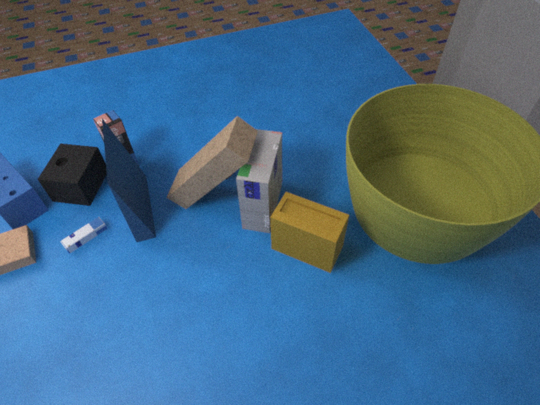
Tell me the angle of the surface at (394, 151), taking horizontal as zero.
Approx. 74 deg.

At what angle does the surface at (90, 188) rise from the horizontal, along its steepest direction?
Approx. 90 deg.

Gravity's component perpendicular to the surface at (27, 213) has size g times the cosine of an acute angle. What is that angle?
Approx. 90 deg.

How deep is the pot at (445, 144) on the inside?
Approx. 10.4 centimetres.

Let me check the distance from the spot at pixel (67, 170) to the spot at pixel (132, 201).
Approx. 11.5 centimetres.

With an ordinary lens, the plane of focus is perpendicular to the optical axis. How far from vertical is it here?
Approx. 52 deg.

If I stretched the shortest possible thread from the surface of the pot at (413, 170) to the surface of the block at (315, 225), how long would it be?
Approx. 2.0 centimetres.

